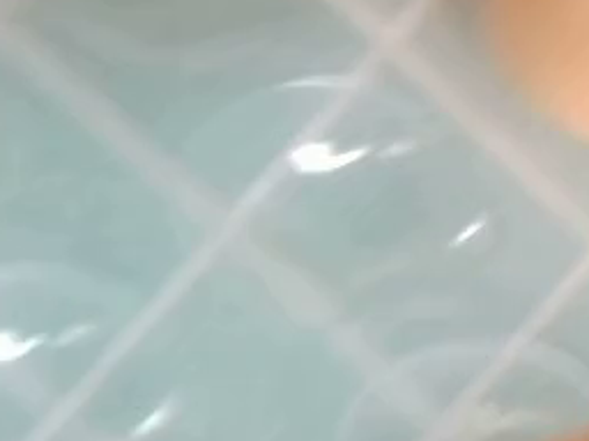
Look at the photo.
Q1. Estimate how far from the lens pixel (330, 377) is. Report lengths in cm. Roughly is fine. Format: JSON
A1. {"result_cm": 23}

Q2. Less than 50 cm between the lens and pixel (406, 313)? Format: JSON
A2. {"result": true}

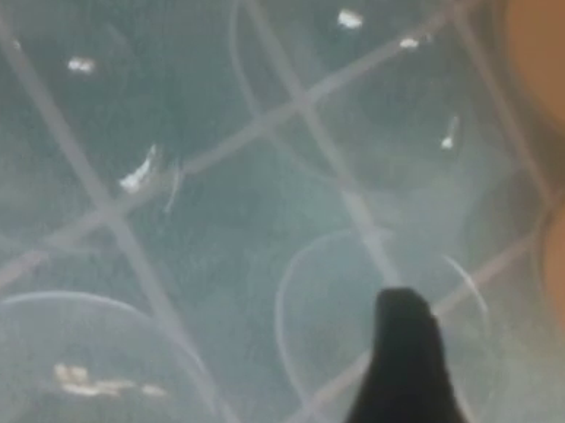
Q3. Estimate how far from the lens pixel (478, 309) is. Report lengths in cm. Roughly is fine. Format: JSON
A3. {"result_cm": 18}

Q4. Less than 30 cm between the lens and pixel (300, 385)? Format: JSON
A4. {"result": true}

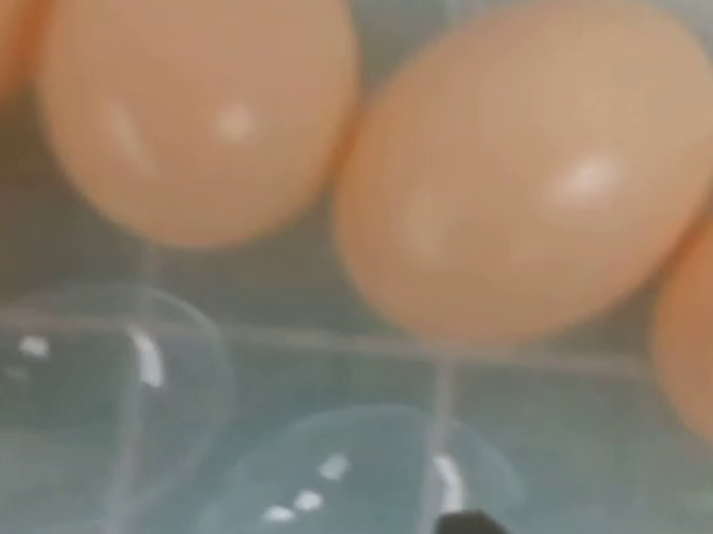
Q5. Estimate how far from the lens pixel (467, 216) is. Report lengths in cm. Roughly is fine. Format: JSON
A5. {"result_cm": 17}

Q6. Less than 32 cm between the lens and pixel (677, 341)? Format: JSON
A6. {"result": true}

